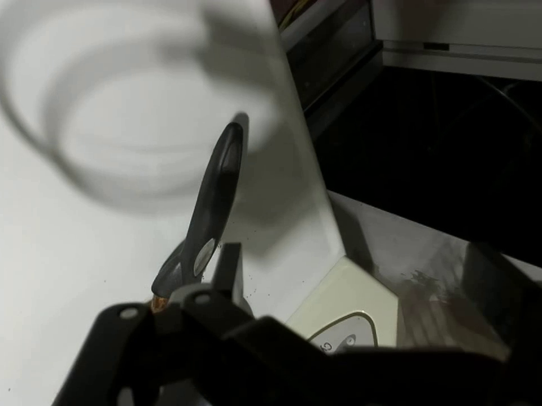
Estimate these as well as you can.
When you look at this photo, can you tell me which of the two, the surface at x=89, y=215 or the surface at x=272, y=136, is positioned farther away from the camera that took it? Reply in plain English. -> The surface at x=272, y=136 is more distant.
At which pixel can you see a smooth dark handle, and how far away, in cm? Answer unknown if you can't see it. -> x=217, y=197, 29.4 cm
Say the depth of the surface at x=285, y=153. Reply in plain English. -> 41.3 cm, roughly.
